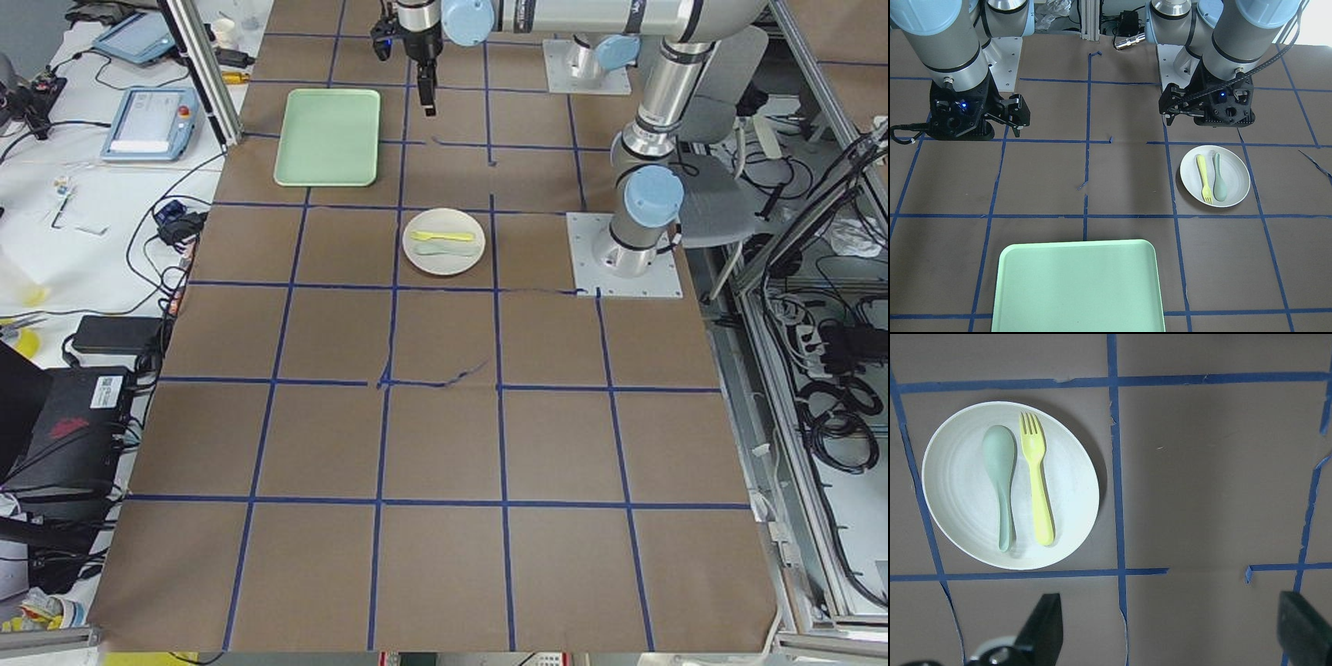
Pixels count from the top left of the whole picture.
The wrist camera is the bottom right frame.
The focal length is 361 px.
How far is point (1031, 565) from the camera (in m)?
0.452
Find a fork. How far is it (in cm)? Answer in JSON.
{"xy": [1036, 483], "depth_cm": 42.1}
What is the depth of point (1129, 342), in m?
0.376
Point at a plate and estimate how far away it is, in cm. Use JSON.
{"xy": [966, 483], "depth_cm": 42.8}
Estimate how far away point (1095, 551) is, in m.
0.467
